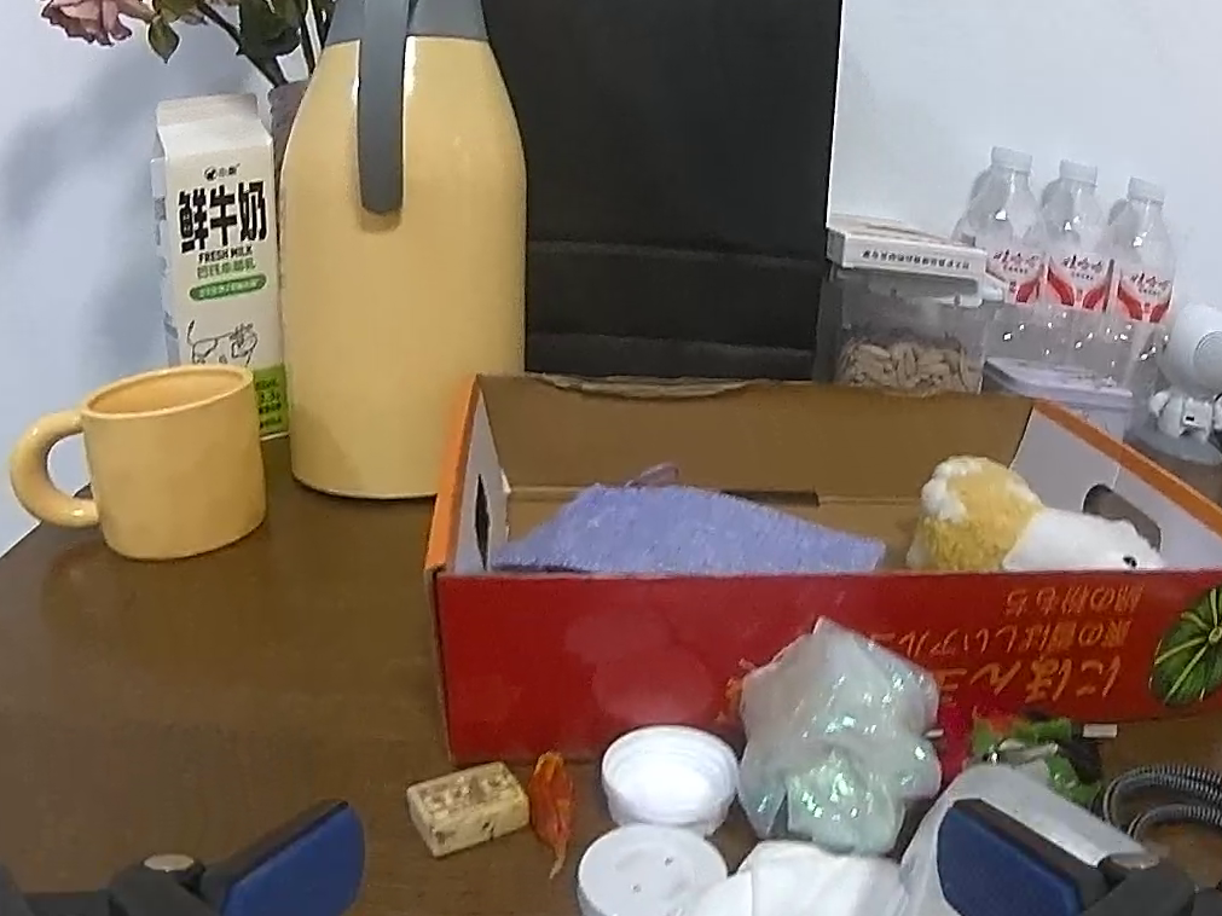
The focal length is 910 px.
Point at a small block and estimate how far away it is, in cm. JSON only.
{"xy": [473, 805], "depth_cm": 25.2}
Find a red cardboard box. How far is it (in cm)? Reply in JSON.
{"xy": [567, 664], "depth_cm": 26.8}
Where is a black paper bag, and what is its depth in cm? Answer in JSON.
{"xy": [673, 91], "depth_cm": 51.4}
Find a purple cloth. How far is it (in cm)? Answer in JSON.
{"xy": [607, 527], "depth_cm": 37.1}
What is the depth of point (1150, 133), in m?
0.610
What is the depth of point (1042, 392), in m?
0.581
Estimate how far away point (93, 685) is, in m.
0.307
